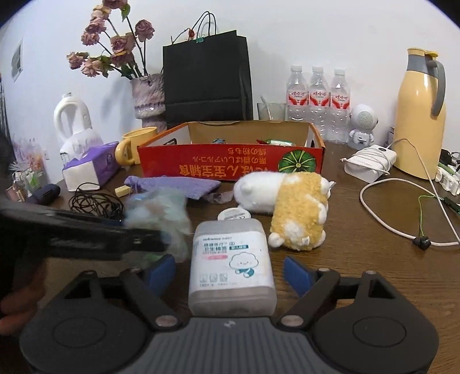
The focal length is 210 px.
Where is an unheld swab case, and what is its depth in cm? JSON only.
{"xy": [231, 265], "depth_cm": 14.4}
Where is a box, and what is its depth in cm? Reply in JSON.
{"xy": [230, 164], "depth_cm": 33.4}
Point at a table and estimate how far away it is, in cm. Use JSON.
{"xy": [366, 244], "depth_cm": 21.0}
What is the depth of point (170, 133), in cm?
46.1
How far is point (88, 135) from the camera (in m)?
0.396
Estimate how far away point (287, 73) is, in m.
0.527
